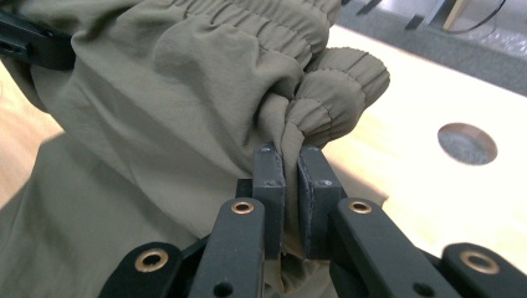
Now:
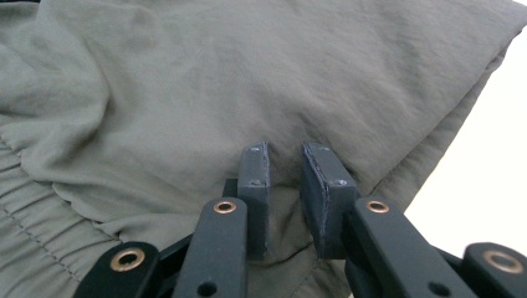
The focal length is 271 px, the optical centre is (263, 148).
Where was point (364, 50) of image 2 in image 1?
hidden
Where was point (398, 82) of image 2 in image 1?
hidden
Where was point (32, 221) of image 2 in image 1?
out of view
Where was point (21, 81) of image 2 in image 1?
[85, 229]
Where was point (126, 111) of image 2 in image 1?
hidden
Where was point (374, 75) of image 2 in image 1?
hidden
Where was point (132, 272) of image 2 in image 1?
on the gripper
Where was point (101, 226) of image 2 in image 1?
out of view
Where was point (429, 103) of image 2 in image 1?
hidden
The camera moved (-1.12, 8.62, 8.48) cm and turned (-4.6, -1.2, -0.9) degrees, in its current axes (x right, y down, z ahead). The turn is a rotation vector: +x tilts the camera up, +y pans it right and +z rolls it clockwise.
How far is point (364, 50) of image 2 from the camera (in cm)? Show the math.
Same point in image 1: hidden, so can't triangulate
Depth by eye ≈ 14.9 cm
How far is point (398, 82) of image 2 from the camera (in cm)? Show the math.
Same point in image 1: hidden, so can't triangulate
Depth by eye ≈ 13.3 cm
